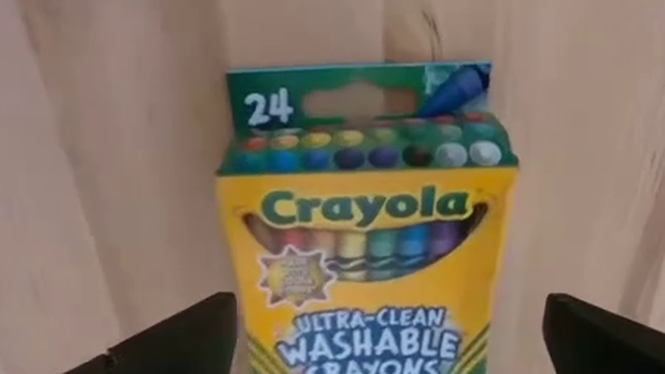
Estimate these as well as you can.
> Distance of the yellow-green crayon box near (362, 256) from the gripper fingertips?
Roughly 0.015 meters.
